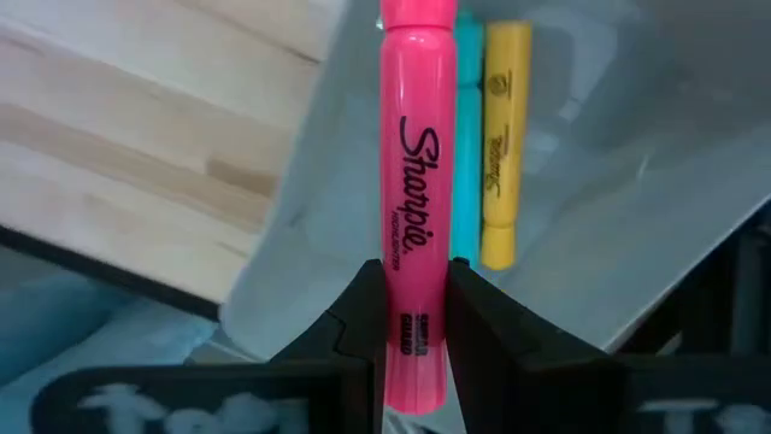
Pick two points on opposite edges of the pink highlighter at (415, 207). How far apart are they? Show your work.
Actual span: about 1.6 cm
Edge pixels: (382, 207), (451, 207)
Span in pixels = 451 - 382 = 69 px
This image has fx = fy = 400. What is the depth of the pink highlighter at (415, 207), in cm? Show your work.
Depth = focal length * actual span / span in pixels = 400 * 1.6 / 69 = 9.3 cm
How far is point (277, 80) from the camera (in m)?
0.195
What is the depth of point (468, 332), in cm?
8.2
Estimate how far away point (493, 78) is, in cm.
15.6
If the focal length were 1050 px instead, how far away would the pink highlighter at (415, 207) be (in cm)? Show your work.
Depth = focal length * actual span / span in pixels = 1050 * 1.6 / 69 = 24.3 cm
